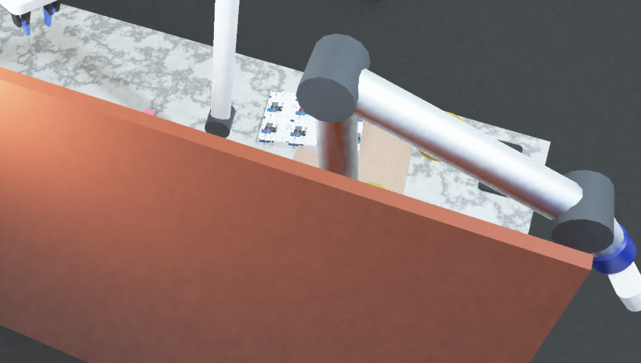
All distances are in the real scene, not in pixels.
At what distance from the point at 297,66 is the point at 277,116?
117.7 cm

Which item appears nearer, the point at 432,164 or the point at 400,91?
the point at 400,91

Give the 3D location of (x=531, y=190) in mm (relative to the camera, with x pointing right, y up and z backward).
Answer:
(264, -11, -805)

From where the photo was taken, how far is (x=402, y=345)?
39.11 inches

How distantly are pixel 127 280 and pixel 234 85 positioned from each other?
58.9 centimetres

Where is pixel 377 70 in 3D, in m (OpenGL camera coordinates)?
(0.234, 0.455, -2.640)

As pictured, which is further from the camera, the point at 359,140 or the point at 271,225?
the point at 359,140

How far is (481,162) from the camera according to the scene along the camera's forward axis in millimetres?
795

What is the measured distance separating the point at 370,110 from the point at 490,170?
16.8 centimetres

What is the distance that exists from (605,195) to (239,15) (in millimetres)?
2289

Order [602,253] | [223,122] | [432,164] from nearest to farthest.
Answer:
1. [602,253]
2. [223,122]
3. [432,164]

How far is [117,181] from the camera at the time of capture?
0.947 metres

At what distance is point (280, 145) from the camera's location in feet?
4.857

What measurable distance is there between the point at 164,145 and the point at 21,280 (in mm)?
895

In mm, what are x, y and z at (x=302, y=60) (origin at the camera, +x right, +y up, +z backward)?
(-74, 505, -2678)

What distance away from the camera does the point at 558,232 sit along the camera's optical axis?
0.824m

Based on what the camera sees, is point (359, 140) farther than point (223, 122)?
Yes

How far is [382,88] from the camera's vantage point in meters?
0.778

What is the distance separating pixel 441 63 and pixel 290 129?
1.361 m

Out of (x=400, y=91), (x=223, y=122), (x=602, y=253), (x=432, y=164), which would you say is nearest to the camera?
(x=400, y=91)

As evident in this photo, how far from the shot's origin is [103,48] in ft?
5.546

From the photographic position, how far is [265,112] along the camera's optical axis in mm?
1526

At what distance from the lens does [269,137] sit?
1.478m
